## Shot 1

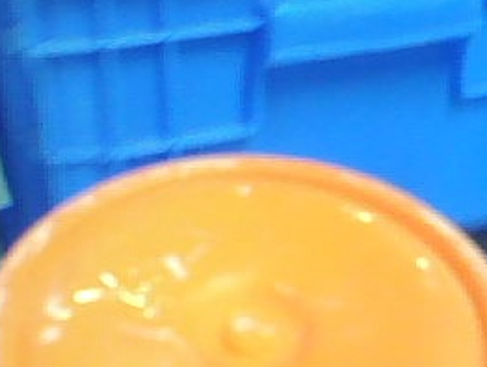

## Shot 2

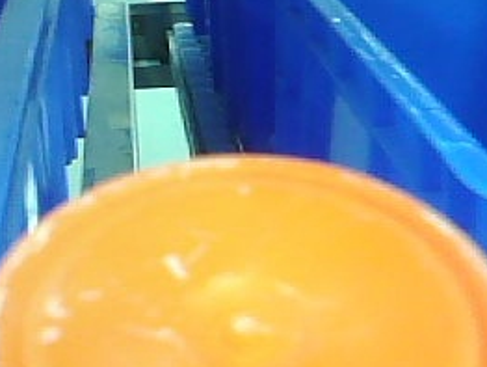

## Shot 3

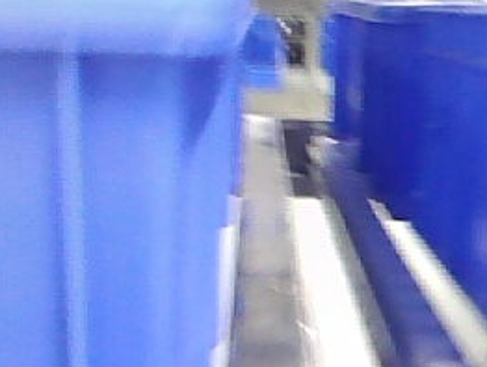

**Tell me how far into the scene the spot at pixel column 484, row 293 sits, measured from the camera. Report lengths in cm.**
47.0

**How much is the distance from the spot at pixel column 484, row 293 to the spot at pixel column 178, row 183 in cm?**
26.7

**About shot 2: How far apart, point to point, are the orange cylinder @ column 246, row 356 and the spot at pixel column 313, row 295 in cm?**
1.0

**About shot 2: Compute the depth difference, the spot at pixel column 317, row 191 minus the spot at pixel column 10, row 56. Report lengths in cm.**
-23.5

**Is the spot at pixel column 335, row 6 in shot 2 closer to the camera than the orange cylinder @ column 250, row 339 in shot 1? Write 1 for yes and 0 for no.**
0

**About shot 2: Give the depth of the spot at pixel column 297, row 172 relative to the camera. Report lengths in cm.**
9.8

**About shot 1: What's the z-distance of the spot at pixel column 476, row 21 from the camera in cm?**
45.3

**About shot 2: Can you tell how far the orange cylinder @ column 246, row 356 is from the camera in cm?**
7.9

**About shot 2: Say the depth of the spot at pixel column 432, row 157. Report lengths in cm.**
30.1

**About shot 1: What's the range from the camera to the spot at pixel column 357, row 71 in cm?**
44.2

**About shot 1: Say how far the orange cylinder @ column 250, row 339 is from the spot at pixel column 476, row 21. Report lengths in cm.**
39.5

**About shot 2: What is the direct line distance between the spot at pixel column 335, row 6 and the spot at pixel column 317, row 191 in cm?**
35.4

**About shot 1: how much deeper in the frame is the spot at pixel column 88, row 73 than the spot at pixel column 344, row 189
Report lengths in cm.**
29.5

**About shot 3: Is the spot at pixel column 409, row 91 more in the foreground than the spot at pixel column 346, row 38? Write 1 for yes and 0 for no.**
1

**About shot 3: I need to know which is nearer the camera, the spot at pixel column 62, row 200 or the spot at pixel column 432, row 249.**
spot at pixel column 62, row 200

